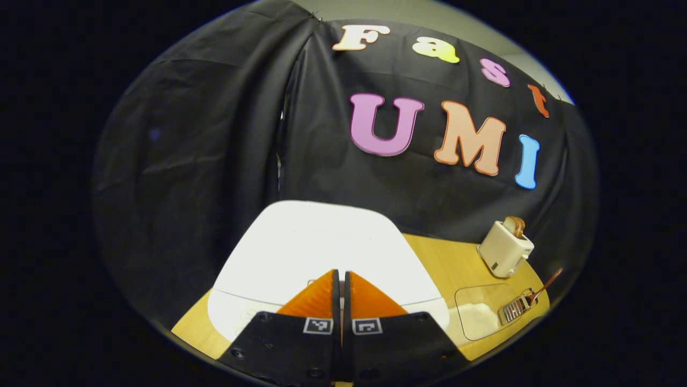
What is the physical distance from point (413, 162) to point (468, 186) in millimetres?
289

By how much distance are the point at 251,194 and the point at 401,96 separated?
77.0 centimetres

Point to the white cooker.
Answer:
(317, 248)

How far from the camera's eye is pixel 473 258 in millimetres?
492

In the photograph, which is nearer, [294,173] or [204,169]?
[204,169]

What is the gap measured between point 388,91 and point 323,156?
43.5cm

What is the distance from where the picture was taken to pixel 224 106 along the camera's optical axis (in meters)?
0.372

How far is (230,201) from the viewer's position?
53.9 centimetres

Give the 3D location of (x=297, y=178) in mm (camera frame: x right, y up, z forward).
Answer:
(-192, 89, 707)

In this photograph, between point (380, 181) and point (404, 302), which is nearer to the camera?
point (404, 302)

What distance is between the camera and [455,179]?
0.616 m

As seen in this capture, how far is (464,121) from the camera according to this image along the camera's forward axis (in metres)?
0.532

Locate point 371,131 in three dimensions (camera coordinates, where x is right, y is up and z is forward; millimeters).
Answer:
(120, 309, 658)

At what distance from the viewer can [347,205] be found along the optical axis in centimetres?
75.5

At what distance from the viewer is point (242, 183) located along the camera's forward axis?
574 millimetres

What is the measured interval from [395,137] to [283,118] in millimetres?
470

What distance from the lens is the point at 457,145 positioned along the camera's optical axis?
22.60 inches

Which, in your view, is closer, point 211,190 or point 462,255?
point 211,190
